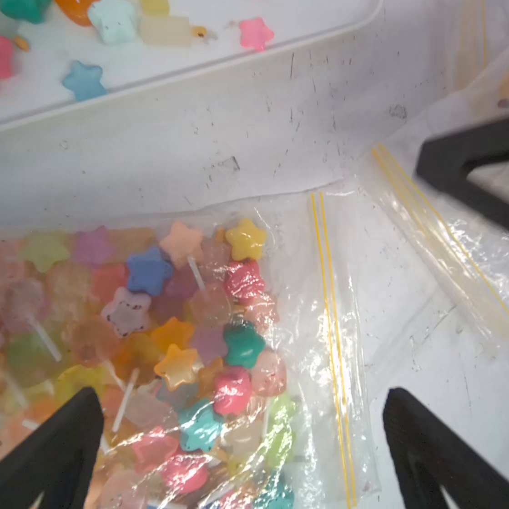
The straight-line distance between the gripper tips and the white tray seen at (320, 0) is 228 mm.
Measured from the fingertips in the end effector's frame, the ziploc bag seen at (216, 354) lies 17 mm left, 41 mm down and 57 mm forward.
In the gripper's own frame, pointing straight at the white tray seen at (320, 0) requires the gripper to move up.
